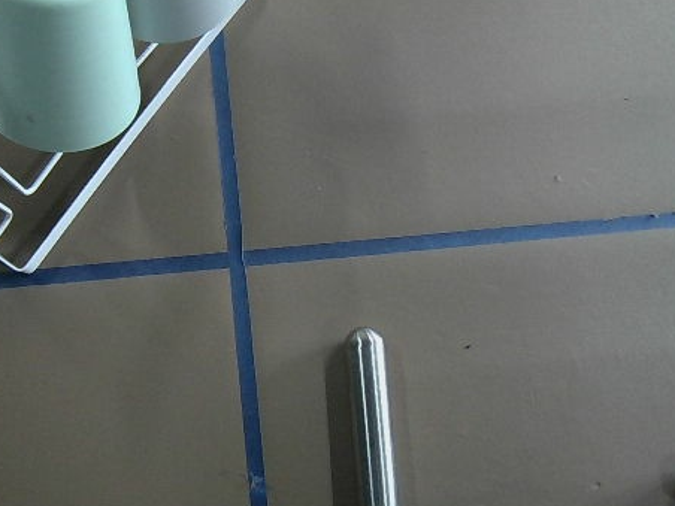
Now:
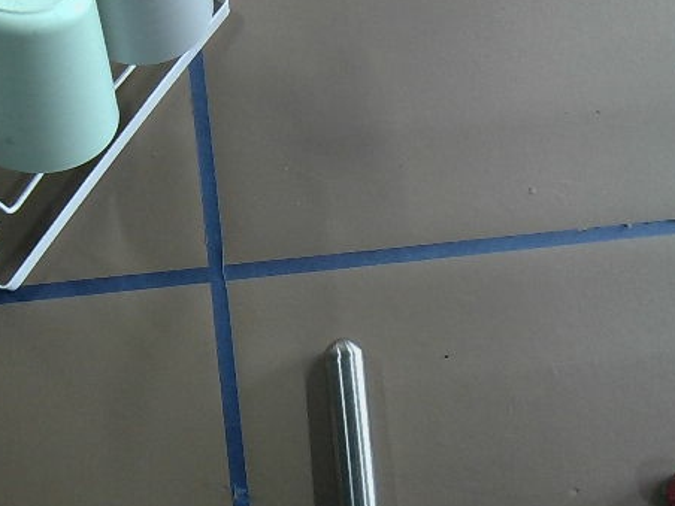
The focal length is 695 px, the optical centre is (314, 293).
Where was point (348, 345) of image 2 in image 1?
[369, 333]
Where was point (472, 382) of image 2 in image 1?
[494, 373]
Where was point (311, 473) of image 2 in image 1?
[329, 463]
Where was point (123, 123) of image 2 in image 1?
[144, 102]
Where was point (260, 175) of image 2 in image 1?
[281, 159]
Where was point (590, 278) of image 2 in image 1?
[615, 269]
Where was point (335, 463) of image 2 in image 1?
[354, 453]
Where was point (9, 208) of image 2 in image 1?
[27, 189]
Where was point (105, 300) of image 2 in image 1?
[122, 285]
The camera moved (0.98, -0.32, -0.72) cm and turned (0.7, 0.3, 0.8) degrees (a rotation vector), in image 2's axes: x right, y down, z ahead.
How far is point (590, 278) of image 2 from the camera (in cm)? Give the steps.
Same point in image 1: (615, 269)
Lens distortion: small
With the camera's turn undone = (615, 269) rotated by (-0.7, -0.3, -0.8) degrees = (610, 273)
Disparity in x = 610 - 590 = 20 px
Pixels from centre = 610 - 314 = 296 px
Depth = (focal length * move right - pixels from centre * move ahead) / disparity = (695 * 0.98 - 296 * (-0.72)) / 20 = (681.1 - (-213.12)) / 20 = 894.22 / 20 = 44.7 cm
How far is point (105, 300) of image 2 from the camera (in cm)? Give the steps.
Same point in image 1: (122, 285)
Lens distortion: small
With the camera's turn undone = (122, 285) rotated by (-0.7, -0.3, -0.8) degrees = (118, 296)
Disparity in x = 118 - 105 = 13 px
Pixels from centre = 118 - 314 = -196 px
Depth = (focal length * move right - pixels from centre * move ahead) / disparity = (695 * 0.98 - (-196) * (-0.72)) / 13 = (681.1 - 141.12) / 13 = 539.98 / 13 = 41.5 cm
